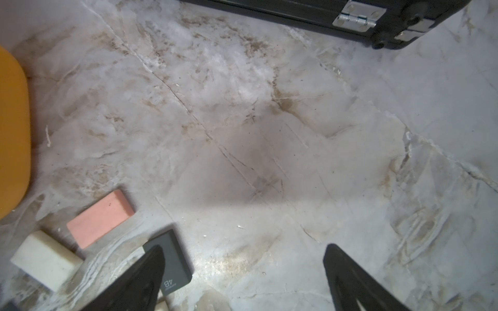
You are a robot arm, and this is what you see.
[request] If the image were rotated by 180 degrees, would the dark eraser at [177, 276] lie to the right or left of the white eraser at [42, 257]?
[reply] Left.
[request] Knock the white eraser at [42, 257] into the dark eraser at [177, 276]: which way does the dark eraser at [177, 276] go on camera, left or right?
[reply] Right.
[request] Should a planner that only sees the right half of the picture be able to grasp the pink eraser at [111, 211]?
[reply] No.
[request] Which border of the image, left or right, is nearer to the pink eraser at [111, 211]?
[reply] Left.
